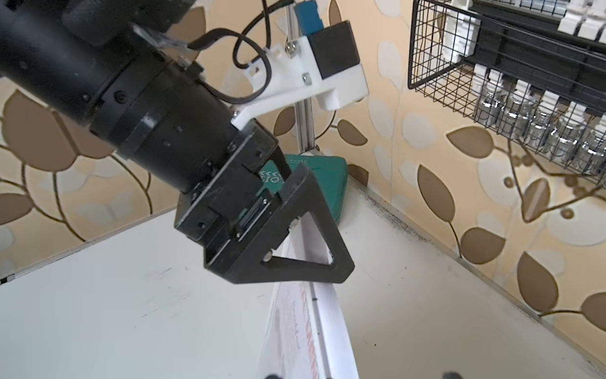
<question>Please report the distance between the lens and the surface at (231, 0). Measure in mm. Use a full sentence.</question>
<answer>From the viewpoint of this photo, the surface at (231, 0) is 715 mm away.</answer>
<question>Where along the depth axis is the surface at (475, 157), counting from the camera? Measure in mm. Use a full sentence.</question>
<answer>Relative to the camera, the surface at (475, 157) sits at a depth of 483 mm.</answer>
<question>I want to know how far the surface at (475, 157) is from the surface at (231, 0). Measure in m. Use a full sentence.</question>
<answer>The distance separating the surface at (475, 157) and the surface at (231, 0) is roughly 0.562 m.</answer>
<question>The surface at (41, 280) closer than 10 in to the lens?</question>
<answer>nope</answer>
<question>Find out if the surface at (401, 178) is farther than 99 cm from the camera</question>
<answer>nope</answer>
